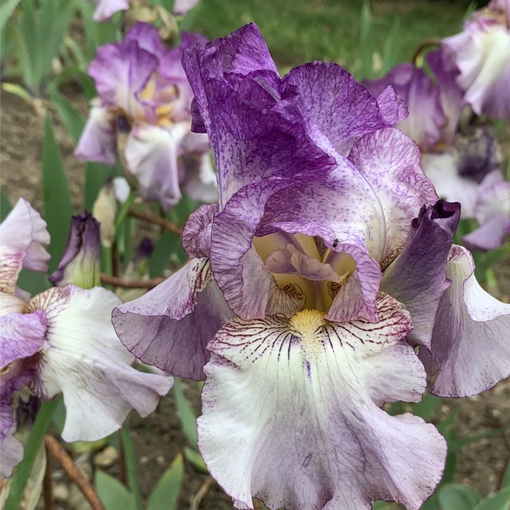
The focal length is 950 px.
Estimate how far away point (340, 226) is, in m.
0.280
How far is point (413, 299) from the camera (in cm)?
28.4
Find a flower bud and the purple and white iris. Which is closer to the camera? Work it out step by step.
Flower bud: at (81, 255), depth ≈ 36.2 cm
Purple and white iris: at (318, 291), depth ≈ 30.0 cm
Comparison: 30.0 < 36.2
Closer to the camera: purple and white iris
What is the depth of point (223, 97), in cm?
27.0
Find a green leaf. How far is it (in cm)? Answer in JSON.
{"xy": [55, 195], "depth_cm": 48.6}
